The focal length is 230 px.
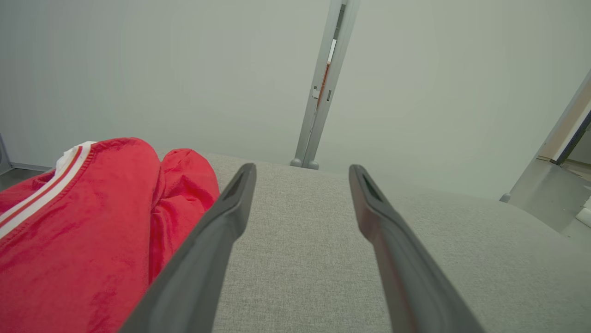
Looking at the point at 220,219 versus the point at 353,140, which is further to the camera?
the point at 353,140

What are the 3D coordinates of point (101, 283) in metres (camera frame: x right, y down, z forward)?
(-0.150, 0.096, 0.167)

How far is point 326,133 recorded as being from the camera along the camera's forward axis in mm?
798

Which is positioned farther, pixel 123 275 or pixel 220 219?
pixel 123 275

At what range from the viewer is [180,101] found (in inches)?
27.63

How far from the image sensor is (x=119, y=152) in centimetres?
27.1

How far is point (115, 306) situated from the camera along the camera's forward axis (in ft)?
0.533

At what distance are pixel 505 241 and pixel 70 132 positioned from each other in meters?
1.198

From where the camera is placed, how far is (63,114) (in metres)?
0.684

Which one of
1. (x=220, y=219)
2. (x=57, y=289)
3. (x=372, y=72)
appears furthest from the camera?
(x=372, y=72)

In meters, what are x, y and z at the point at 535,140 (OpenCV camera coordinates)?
(0.994, -0.078, 0.890)

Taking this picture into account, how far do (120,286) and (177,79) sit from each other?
644mm

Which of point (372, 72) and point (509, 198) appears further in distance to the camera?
point (509, 198)

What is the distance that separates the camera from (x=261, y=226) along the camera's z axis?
30.3 centimetres

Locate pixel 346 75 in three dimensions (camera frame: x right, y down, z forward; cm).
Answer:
(16.2, -26.6, 71.2)

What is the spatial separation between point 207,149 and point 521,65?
3.695 feet

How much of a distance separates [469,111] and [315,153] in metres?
0.580

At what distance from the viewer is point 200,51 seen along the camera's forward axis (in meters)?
0.644

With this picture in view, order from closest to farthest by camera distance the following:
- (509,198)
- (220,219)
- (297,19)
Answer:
(220,219) → (297,19) → (509,198)

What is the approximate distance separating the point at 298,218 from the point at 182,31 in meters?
0.617

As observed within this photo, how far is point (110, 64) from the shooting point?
25.00 inches

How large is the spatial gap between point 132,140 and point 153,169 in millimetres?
69

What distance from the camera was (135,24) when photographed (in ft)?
1.959
